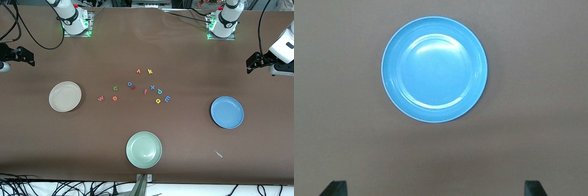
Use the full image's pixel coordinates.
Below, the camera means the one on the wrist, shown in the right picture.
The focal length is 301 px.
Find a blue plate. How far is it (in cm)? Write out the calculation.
Location: (434, 68)
Edge pixels: (381, 69), (487, 69)
Size in the image = 487 − 381 = 106 px
Actual size ≈ 19.9 cm
Depth = focal length × actual size / size in the image = 301 × 19.9 / 106 = 56.5 cm
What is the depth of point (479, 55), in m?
0.56
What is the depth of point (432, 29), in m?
0.57
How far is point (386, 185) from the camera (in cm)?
59.8
